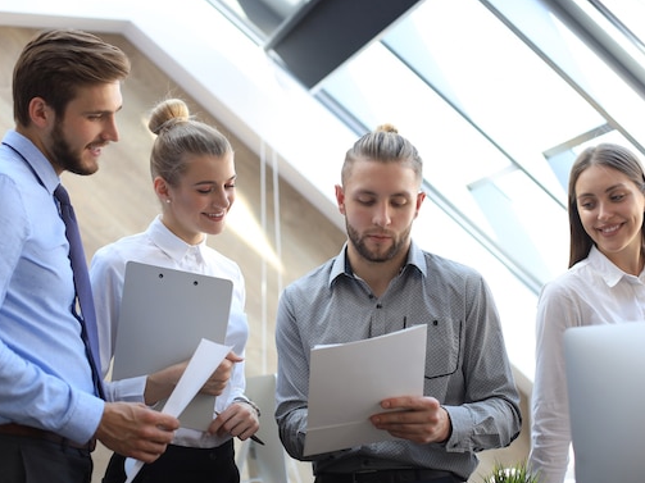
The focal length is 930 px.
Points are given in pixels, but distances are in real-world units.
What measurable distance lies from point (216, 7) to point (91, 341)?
3.39m

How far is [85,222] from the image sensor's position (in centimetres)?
446

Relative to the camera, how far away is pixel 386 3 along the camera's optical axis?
3566 millimetres

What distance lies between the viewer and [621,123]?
3.42m

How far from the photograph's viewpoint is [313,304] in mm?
2347

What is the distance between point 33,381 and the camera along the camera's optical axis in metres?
1.70

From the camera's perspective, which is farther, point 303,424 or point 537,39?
point 537,39

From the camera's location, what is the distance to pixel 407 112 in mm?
4687

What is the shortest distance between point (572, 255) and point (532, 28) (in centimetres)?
104

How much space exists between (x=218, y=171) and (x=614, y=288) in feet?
3.81

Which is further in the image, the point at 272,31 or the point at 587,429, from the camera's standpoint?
the point at 272,31

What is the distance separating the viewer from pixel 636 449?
1.49 metres

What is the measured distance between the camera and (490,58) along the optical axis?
12.8 feet

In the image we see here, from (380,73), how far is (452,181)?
2.21 feet

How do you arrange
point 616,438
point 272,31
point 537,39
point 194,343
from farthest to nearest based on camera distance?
1. point 272,31
2. point 537,39
3. point 194,343
4. point 616,438

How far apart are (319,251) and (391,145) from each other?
8.91ft

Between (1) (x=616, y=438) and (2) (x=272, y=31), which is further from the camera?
(2) (x=272, y=31)

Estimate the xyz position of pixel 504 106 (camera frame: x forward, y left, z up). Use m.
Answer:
(4.05, -0.79, 0.59)

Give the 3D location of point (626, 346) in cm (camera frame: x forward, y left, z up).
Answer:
(154, -50, -17)

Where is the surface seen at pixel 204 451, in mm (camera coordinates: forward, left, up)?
(2293, 289, -515)

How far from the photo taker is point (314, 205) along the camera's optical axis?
500cm

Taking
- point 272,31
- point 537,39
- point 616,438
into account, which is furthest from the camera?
point 272,31

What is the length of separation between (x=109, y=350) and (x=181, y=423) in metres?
0.32
